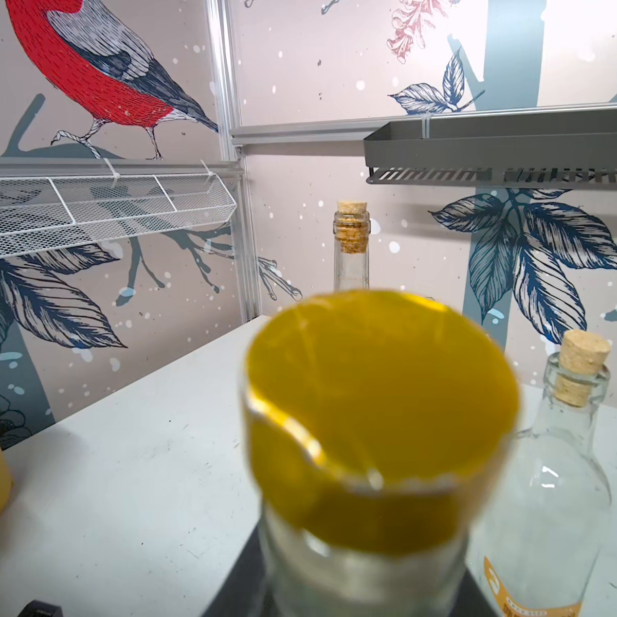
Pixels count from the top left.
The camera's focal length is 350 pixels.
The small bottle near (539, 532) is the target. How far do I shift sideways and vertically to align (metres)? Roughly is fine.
The move is 0.11m right and 0.12m down.
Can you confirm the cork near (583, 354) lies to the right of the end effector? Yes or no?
yes
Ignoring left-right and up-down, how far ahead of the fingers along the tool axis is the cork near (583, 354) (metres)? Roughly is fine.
0.09m ahead.
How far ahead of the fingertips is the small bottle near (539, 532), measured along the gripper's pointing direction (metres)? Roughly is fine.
Close to 0.07m.
